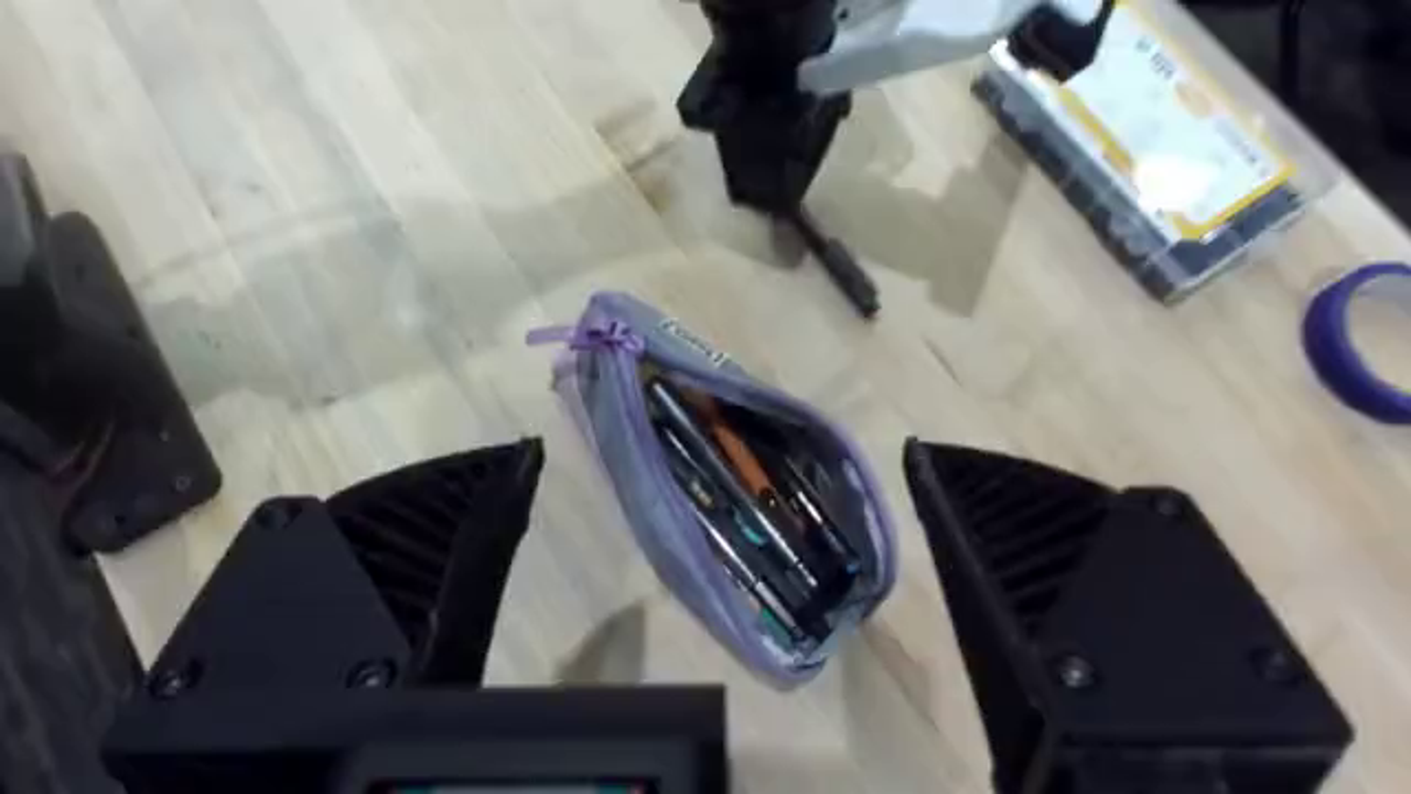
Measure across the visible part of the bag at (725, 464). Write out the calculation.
Actual size ≈ 20.9 cm
Edges: (611, 291), (839, 635)
Size in the image = √((839 − 611)² + (635 − 291)²) = 413 px
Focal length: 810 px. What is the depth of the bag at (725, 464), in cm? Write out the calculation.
Depth = focal length × actual size ÷ size in the image = 810 × 20.9 ÷ 413 = 41.0 cm
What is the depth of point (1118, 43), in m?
0.52
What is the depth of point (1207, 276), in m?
0.48
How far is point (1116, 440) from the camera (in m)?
0.47
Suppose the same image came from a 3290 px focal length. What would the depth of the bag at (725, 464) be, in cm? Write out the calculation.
Depth = focal length × actual size ÷ size in the image = 3290 × 20.9 ÷ 413 = 166.5 cm
